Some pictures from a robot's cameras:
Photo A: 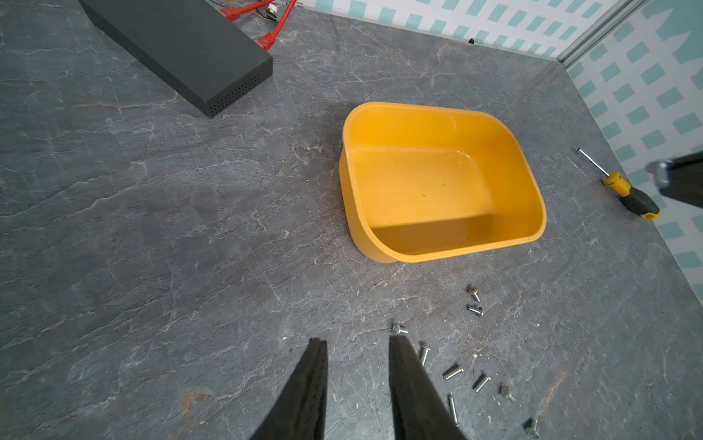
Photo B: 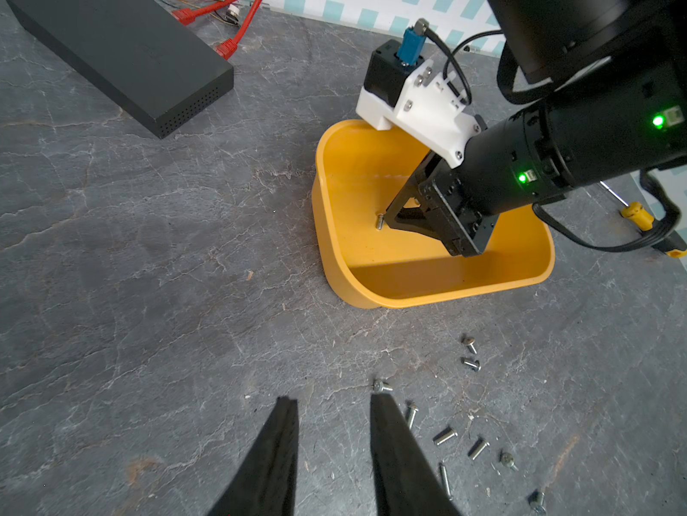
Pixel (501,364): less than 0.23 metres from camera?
no
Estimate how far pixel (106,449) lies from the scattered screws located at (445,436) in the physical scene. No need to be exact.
Looks like 0.26 metres.
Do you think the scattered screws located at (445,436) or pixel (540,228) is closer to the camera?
The scattered screws located at (445,436).
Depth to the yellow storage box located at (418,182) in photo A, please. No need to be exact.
I'd say 0.33 metres.
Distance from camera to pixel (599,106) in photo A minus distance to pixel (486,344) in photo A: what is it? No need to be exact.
Approximately 0.34 metres.
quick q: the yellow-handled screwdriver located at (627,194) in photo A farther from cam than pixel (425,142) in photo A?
yes
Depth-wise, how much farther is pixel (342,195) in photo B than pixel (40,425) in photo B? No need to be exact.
Estimated 0.13 metres.
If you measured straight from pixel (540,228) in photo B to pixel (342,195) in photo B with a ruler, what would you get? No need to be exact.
Somewhere around 0.21 metres.
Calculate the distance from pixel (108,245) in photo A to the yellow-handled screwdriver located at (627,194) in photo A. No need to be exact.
About 0.78 metres.
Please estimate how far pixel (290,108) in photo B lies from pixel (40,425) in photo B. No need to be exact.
Estimated: 0.33 metres.
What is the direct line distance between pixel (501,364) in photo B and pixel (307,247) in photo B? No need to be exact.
About 0.23 metres, straight-line.
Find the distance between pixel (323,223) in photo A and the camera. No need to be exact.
I'd say 0.27 metres.
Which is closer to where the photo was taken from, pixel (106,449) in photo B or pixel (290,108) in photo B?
Pretty sure it's pixel (106,449) in photo B.
